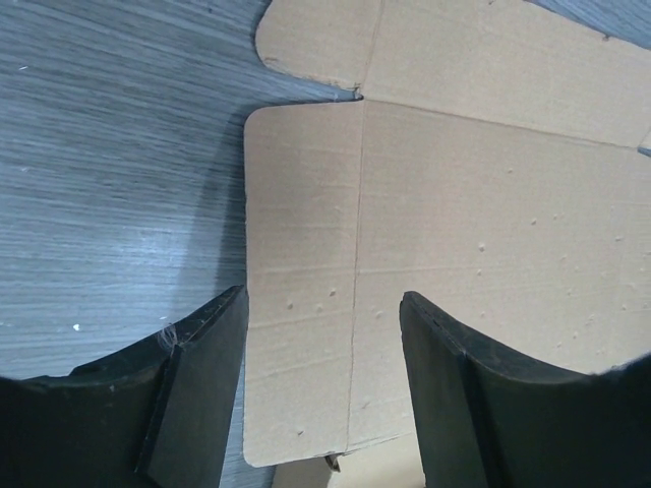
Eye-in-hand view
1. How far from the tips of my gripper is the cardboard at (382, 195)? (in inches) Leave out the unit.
3.1
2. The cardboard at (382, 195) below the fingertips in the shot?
no
